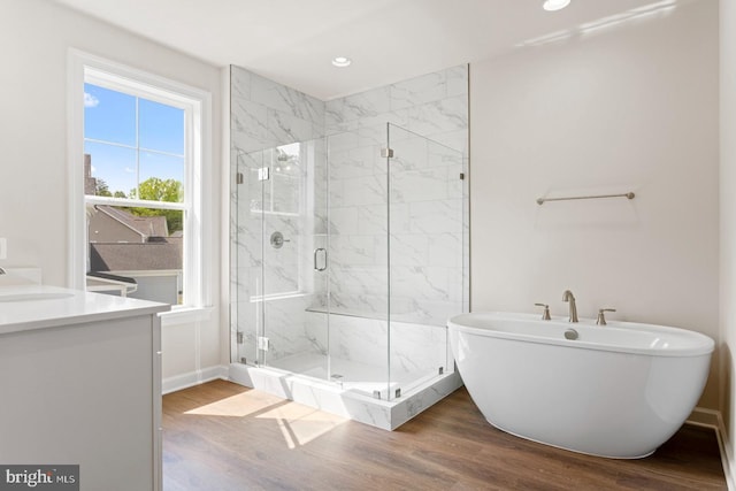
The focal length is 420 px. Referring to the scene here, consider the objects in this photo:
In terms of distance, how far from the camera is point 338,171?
3344 mm

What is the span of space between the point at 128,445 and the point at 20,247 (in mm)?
1810

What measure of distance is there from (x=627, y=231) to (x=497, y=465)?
5.71 ft

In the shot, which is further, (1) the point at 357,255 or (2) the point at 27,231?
(1) the point at 357,255

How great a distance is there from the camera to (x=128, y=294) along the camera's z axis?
3.12m

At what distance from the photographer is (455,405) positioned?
2.96 meters

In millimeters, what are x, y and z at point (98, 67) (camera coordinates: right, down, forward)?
(-1830, -1210, 2830)

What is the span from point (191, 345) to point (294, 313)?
873 millimetres

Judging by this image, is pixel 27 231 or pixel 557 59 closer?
pixel 27 231

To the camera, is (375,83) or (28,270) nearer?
(28,270)

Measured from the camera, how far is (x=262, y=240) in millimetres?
3527

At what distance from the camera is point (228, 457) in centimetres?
224

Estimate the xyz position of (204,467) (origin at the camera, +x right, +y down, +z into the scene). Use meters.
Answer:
(-0.84, 1.14, 2.14)

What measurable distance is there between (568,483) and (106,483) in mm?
1942

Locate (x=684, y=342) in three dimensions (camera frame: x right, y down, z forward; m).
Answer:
(1.76, 0.54, 2.32)

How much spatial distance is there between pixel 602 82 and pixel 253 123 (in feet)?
9.08

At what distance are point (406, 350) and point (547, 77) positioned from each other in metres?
2.29

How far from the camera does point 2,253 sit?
236 centimetres

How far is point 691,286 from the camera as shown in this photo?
2.59 metres

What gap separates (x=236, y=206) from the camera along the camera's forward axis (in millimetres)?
3590

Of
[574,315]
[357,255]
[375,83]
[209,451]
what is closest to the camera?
[209,451]

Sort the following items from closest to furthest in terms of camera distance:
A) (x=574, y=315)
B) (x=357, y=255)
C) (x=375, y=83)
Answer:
(x=574, y=315) < (x=357, y=255) < (x=375, y=83)

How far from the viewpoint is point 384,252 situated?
10.2 ft
